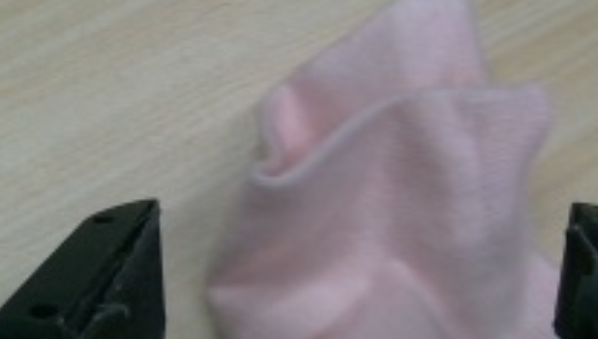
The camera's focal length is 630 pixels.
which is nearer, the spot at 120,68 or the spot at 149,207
the spot at 149,207
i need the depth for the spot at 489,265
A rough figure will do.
122 mm
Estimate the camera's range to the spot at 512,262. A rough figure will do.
126 mm
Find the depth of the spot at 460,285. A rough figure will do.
121 mm
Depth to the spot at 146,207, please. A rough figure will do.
96 mm
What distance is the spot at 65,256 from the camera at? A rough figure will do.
80 mm
